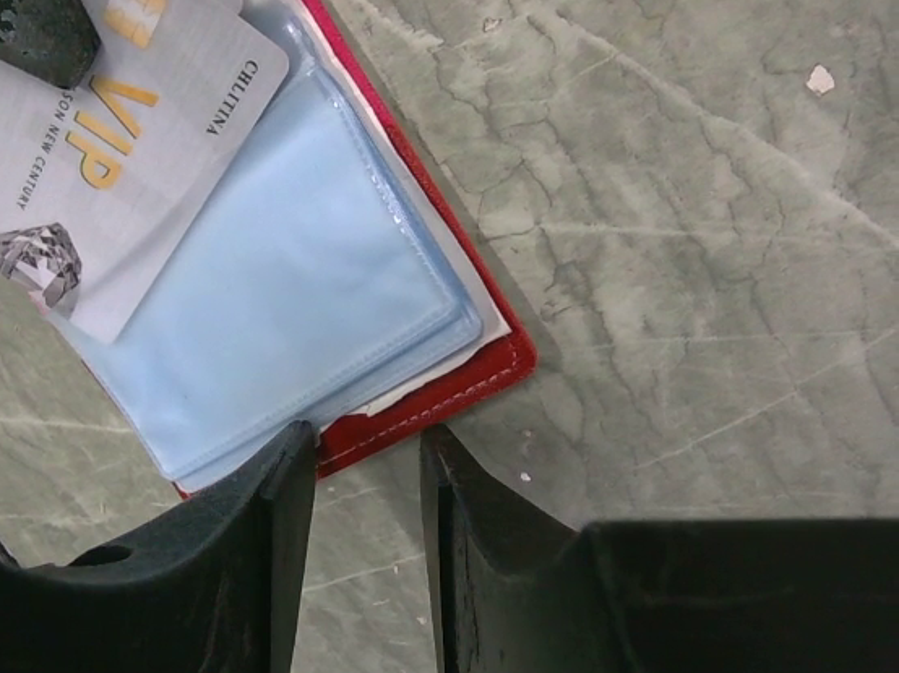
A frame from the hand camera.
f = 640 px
the white credit card at (72,190) L-R distance from jaws (cm; use signs: + is left) = +6.7
TCP approach offset of the white credit card at (72,190) (cm) = 3.4
